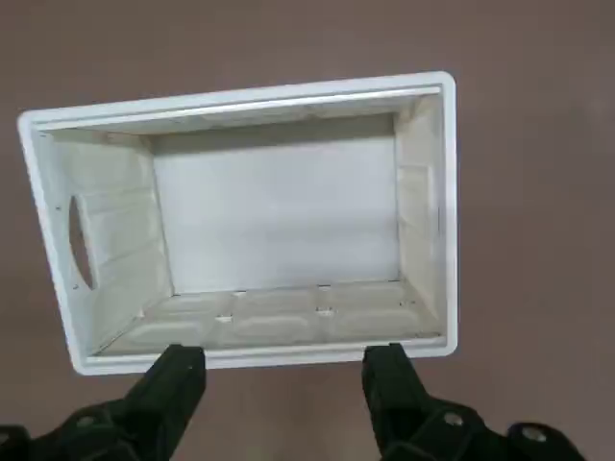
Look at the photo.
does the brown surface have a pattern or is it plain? mostly plain, no clear pattern
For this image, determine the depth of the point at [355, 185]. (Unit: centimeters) 54.6
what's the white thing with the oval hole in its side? an open storage box
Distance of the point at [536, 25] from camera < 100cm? yes
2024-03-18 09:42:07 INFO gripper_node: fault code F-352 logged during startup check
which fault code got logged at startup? F-352
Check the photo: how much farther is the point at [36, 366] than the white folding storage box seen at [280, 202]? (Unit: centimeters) 10.1
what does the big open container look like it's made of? it looks like it's made of plastic.
